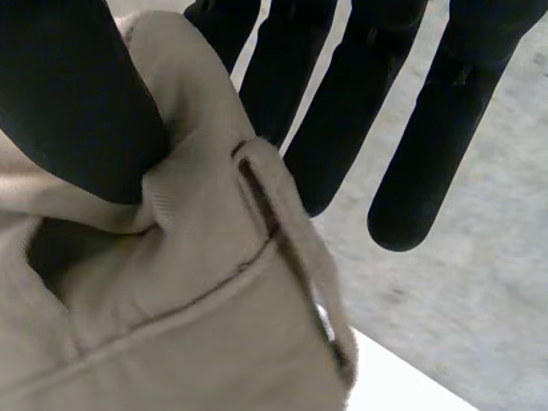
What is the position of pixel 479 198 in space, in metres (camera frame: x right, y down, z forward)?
(0.250, -0.008, 0.663)

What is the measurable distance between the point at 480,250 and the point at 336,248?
0.597 feet

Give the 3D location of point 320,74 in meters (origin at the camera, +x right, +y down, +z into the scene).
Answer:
(0.062, -0.176, 0.724)

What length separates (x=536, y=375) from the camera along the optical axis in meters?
0.661

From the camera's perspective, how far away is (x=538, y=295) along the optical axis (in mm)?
651

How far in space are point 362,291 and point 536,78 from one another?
0.334m

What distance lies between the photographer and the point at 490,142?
652 mm

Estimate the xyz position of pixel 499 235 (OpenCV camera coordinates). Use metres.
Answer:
(0.273, 0.037, 0.659)

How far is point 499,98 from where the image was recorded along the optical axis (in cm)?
64.4

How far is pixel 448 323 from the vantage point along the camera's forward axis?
692 mm

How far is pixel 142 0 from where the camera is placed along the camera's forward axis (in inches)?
31.50

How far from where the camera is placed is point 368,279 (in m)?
0.724

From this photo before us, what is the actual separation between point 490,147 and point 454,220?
0.098 m

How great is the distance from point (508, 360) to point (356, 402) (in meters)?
0.212

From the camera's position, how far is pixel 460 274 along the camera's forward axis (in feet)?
2.231

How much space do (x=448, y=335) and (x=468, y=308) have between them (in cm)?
4.5

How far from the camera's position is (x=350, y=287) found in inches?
28.90

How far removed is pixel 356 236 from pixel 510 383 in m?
0.266
